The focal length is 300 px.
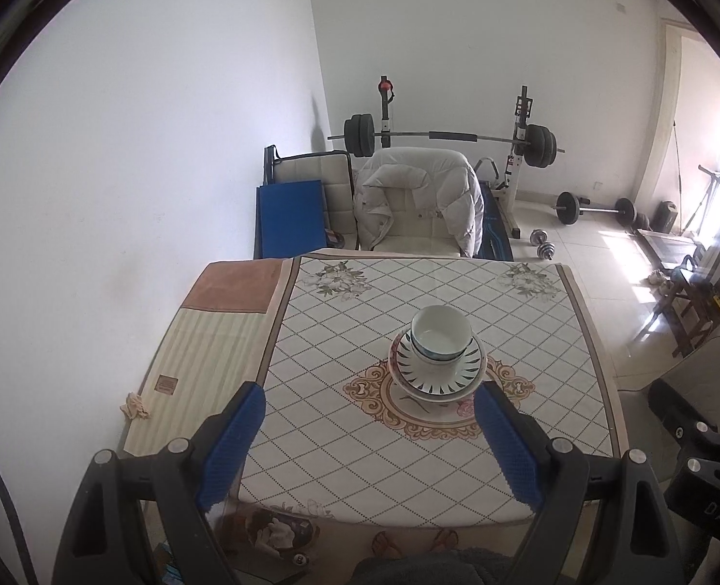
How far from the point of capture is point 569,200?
1.940 meters

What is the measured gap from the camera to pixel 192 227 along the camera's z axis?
0.856 m

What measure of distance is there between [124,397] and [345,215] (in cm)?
120.8

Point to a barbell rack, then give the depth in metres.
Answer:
(453, 136), 1.772 metres

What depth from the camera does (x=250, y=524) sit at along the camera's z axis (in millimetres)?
738

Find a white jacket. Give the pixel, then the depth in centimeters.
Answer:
(416, 199), 126.7 centimeters

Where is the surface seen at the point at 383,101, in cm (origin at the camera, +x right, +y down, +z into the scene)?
(15.5, -131.2, 172.9)

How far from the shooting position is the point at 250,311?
781 millimetres

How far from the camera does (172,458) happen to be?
0.070m

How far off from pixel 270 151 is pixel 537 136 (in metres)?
1.712

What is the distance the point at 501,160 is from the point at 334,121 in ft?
4.629

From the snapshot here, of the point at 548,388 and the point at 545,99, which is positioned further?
the point at 545,99

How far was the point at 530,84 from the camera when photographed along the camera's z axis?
1.593 meters

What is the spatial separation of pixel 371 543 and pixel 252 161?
5.492 feet

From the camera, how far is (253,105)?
1.088m

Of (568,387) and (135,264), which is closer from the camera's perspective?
(568,387)

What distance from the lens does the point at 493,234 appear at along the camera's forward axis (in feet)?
5.889

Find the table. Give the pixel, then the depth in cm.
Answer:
(366, 447), 51.1 cm

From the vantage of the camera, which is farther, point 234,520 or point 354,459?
point 234,520

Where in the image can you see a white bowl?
(440, 333)

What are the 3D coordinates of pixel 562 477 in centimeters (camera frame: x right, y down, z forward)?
(5.9, 5.4, 5.9)

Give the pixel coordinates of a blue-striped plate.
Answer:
[437,371]
